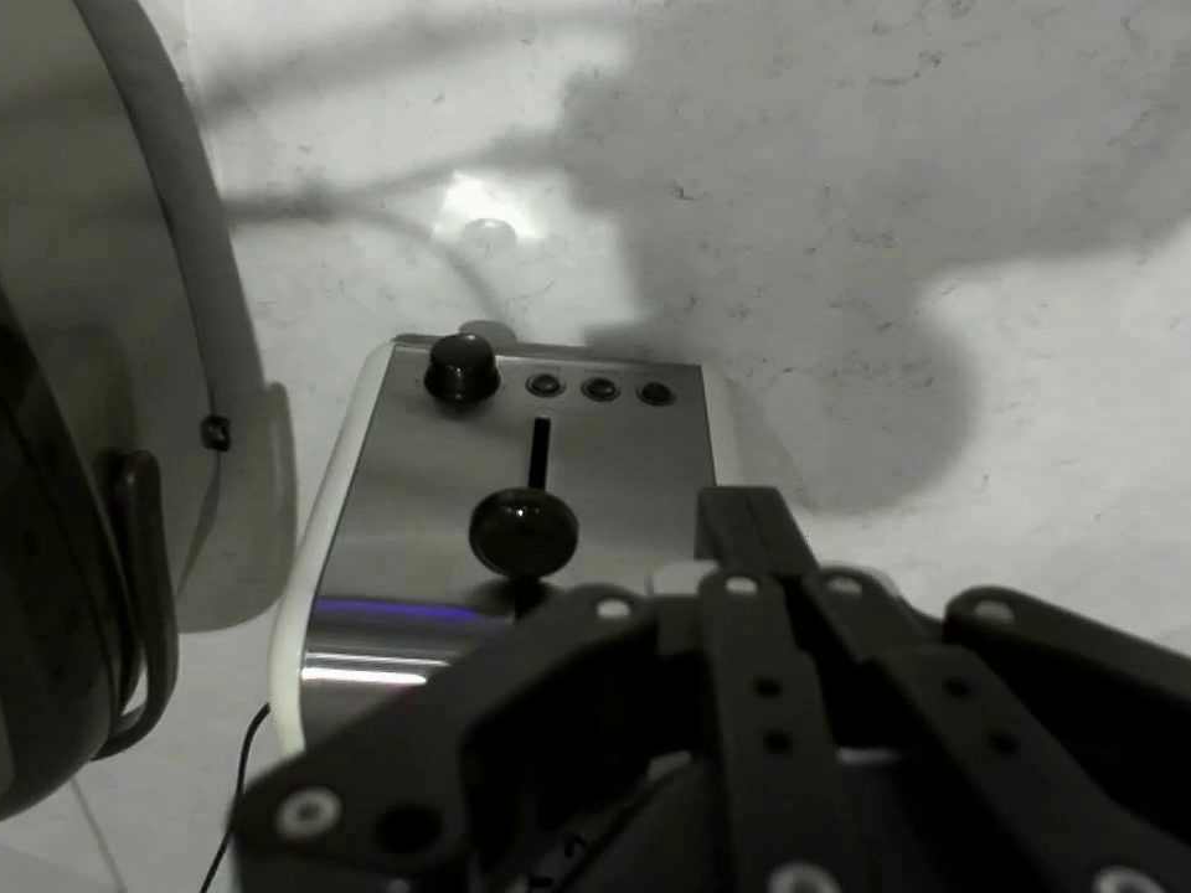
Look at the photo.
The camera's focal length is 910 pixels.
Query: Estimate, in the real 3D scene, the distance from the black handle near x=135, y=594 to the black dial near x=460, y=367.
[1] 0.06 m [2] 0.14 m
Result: [2] 0.14 m
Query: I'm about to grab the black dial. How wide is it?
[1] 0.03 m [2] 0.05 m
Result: [1] 0.03 m
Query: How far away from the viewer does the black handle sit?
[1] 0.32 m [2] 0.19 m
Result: [1] 0.32 m
